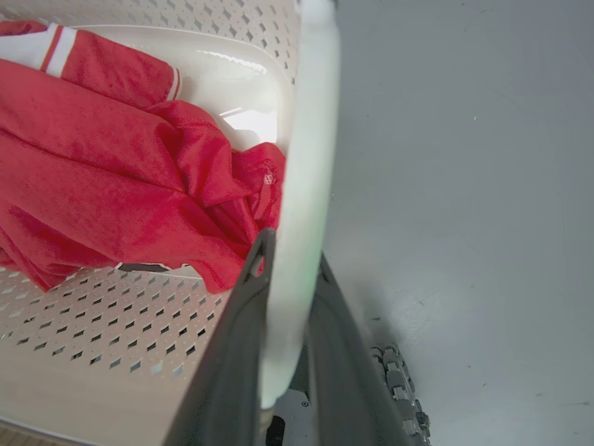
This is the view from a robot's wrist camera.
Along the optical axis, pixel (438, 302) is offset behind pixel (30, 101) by 27 centimetres.
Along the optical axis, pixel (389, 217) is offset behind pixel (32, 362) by 28 centimetres.
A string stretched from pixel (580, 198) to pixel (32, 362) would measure 58 centimetres.
